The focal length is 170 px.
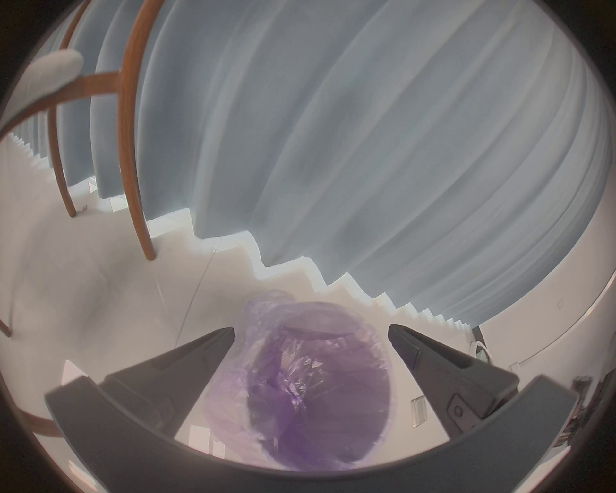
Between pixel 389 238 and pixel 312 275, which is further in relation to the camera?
pixel 312 275

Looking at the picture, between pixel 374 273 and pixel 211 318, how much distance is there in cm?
52.1

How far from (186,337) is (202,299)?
99mm

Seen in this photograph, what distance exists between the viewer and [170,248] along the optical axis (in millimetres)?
376

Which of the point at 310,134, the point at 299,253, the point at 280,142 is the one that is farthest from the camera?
the point at 299,253

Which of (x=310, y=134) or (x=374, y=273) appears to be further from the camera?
(x=374, y=273)

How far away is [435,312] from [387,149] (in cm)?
92.5

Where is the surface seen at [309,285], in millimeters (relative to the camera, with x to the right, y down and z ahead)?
(3, 137, 578)

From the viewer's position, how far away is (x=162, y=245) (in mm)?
366

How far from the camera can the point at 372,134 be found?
255mm

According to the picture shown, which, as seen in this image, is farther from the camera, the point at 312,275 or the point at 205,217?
the point at 312,275

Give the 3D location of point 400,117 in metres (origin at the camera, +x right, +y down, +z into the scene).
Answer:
(0.168, -0.237, 0.232)

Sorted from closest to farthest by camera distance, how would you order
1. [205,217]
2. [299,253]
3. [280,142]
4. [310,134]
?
[310,134], [280,142], [205,217], [299,253]

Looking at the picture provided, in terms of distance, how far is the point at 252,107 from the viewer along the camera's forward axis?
22.0 cm

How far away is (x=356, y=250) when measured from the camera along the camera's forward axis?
1.433 ft

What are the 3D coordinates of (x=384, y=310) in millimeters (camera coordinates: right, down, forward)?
(357, 296, 706)

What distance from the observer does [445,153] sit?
253 millimetres

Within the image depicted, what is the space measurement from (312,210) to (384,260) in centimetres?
31.9

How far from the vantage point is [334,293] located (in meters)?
0.622

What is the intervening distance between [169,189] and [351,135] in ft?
1.427

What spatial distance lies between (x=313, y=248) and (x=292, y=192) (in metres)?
0.234

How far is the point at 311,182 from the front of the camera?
0.291 meters

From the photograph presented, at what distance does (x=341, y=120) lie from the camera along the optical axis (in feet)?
0.718
